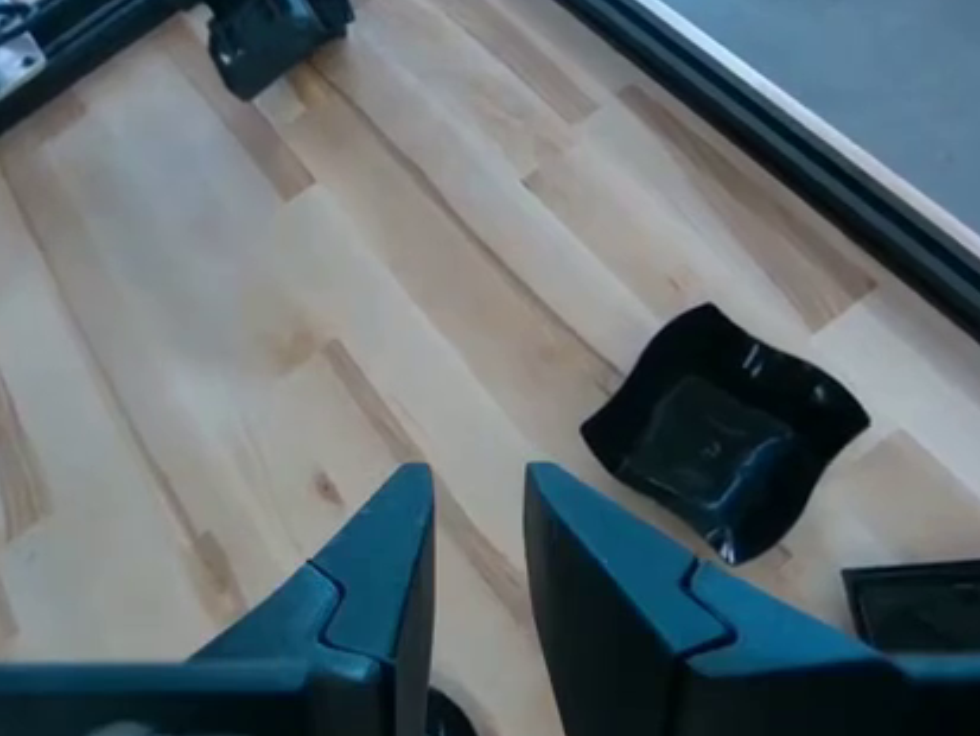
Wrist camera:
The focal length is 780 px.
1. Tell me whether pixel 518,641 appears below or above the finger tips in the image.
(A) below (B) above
(A)
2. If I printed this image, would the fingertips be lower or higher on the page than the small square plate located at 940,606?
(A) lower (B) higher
(B)
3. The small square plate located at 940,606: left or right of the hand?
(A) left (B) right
(B)
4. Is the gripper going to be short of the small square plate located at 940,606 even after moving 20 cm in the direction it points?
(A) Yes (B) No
(B)
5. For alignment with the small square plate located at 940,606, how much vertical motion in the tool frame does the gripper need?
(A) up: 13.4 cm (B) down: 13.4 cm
(B)
